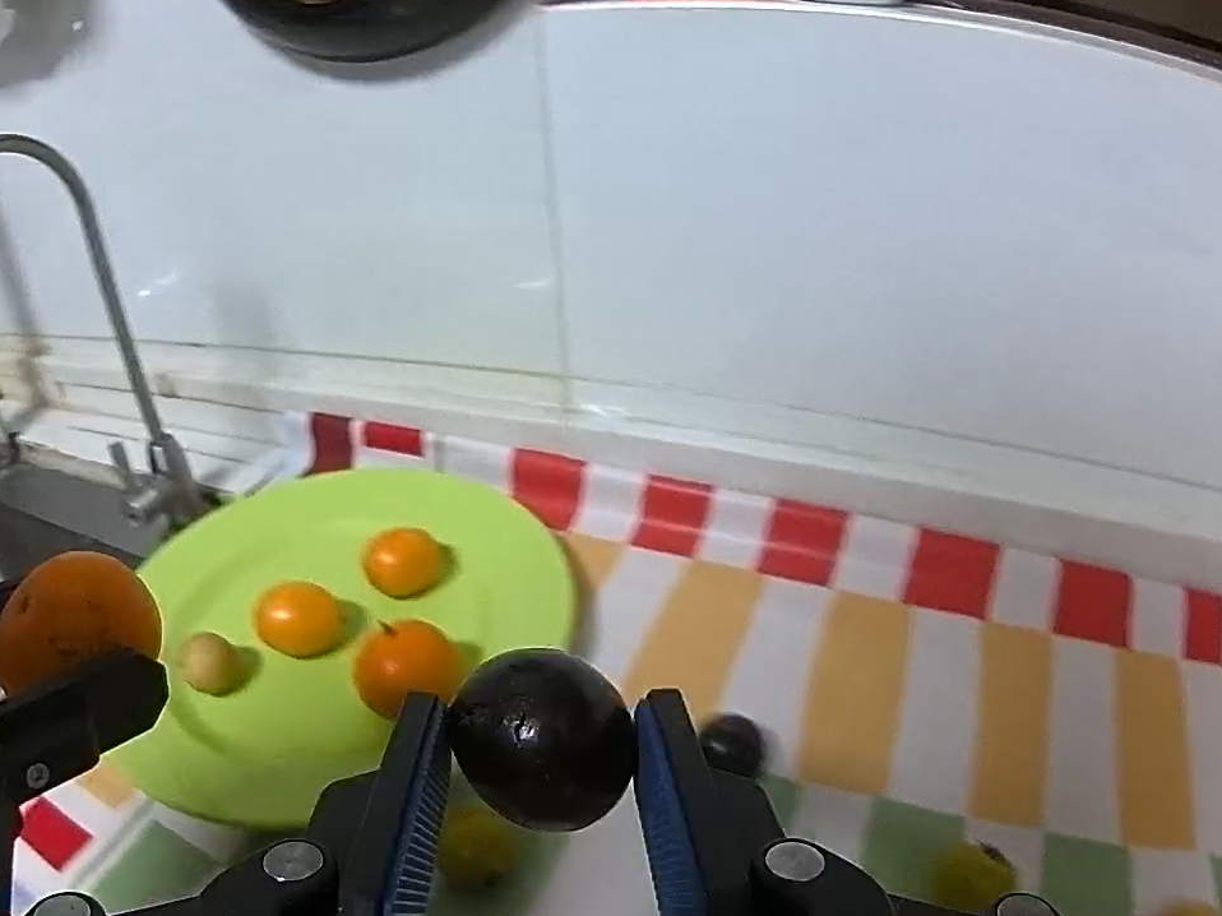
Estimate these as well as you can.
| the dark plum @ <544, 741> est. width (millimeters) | 27 |
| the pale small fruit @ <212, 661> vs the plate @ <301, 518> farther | plate |
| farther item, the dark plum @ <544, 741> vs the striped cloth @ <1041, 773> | striped cloth |
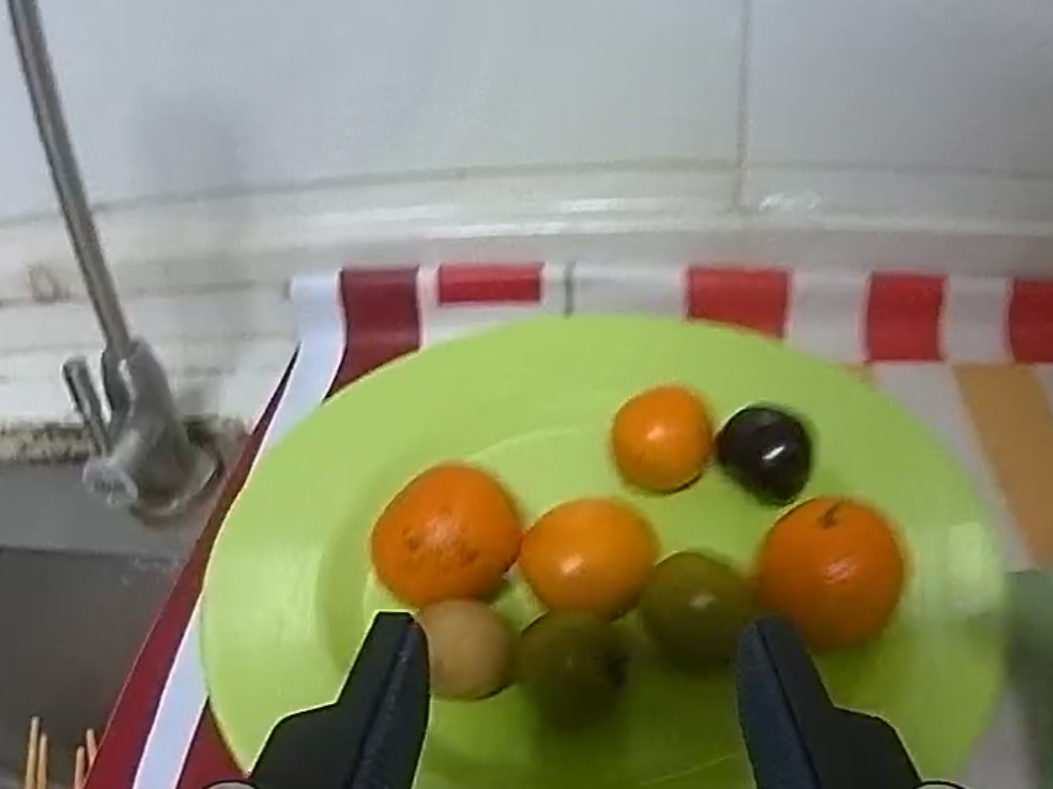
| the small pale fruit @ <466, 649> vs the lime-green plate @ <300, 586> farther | lime-green plate |
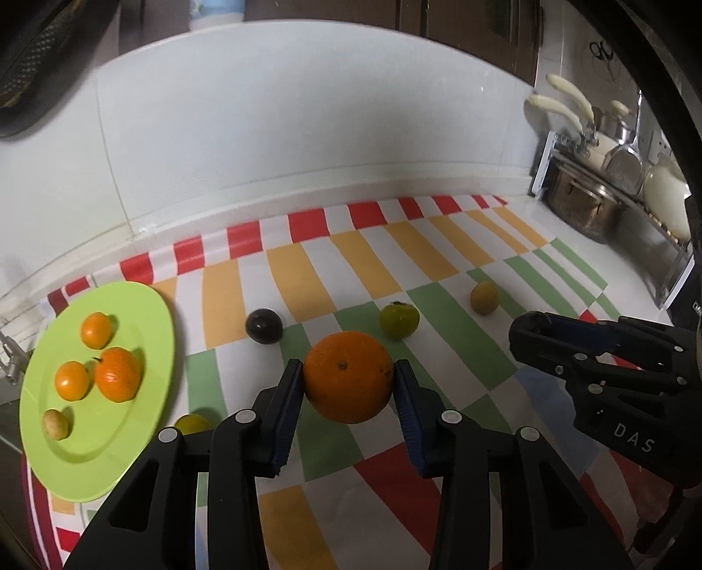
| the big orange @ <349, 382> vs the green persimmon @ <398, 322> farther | green persimmon |
